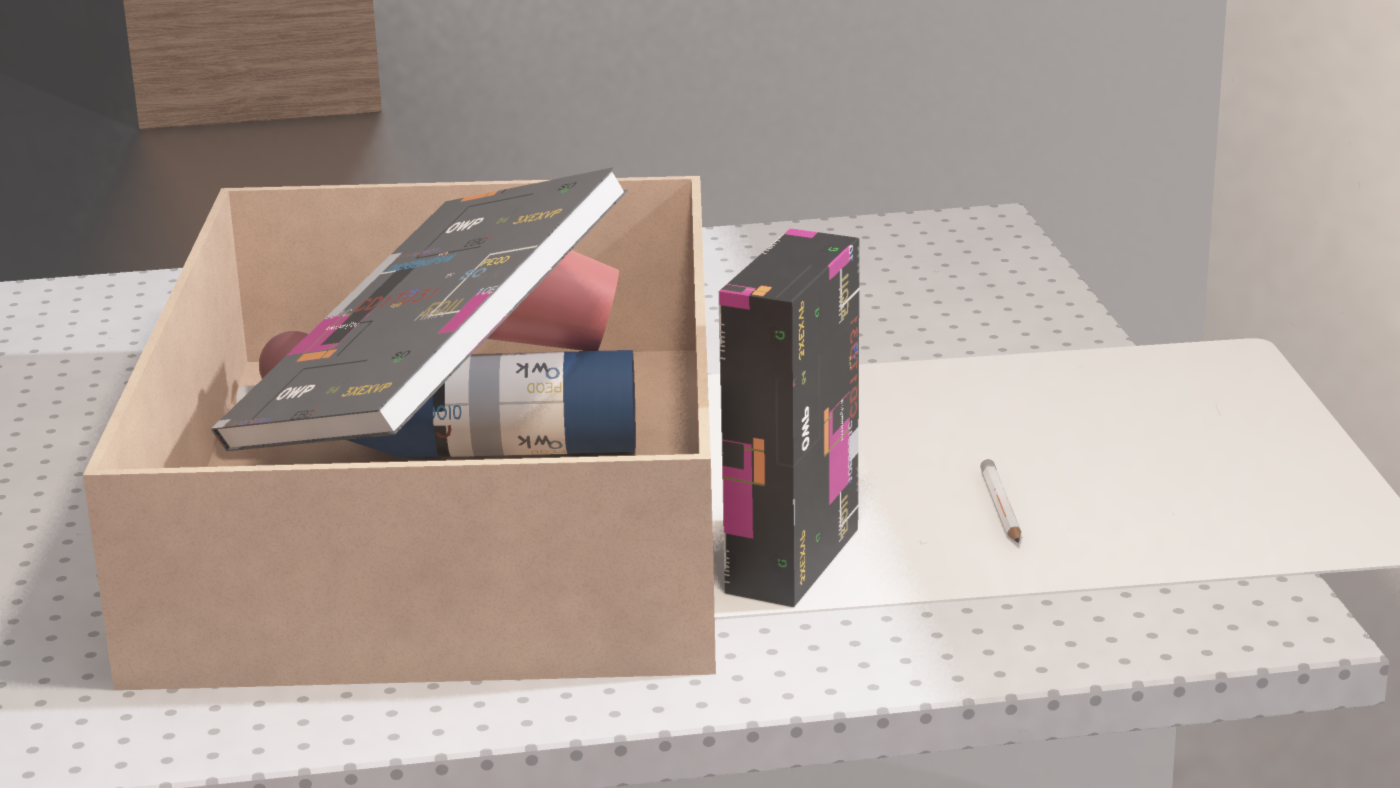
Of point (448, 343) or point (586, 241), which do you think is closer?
point (448, 343)

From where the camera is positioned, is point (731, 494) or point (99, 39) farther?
point (99, 39)

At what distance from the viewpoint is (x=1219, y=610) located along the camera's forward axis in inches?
49.60

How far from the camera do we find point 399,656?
120.7cm

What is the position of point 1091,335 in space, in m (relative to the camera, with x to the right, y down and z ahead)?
(0.255, -0.038, 1.585)

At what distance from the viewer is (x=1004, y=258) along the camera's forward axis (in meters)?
1.71

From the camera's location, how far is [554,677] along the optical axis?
1.21 m

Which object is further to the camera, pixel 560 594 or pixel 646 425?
pixel 646 425

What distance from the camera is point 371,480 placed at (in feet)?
3.83

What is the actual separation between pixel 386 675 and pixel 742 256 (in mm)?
597

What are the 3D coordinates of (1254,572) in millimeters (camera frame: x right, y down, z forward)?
(294, 95, 1292)

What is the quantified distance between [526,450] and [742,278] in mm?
247

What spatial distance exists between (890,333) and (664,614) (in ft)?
1.47

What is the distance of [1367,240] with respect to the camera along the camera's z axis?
61.83 inches

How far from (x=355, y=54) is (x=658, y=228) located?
8.114 ft

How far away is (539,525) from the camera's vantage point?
1177mm

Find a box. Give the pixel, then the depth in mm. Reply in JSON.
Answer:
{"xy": [789, 414], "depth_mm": 1222}

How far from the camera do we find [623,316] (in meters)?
1.56
